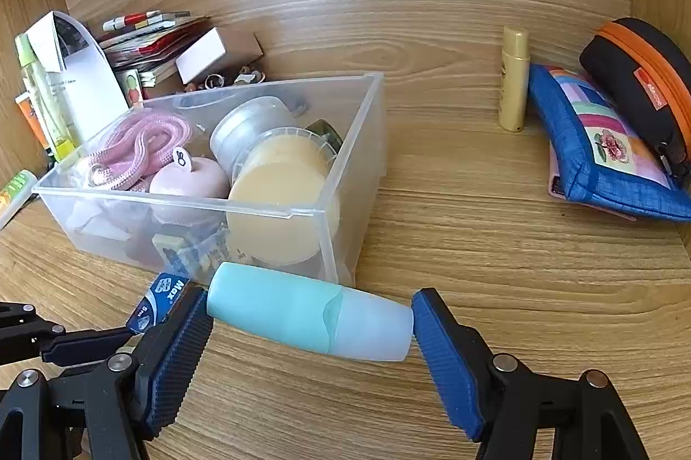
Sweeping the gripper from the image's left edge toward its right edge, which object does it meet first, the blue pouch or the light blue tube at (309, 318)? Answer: the light blue tube
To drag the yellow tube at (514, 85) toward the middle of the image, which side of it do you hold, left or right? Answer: left
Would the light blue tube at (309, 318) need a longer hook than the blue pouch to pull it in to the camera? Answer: no
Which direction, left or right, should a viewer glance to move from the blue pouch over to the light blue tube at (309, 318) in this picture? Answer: left
